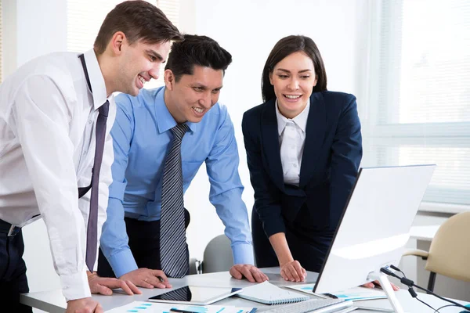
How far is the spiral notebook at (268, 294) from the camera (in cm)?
166.4
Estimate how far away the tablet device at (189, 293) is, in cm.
165.5
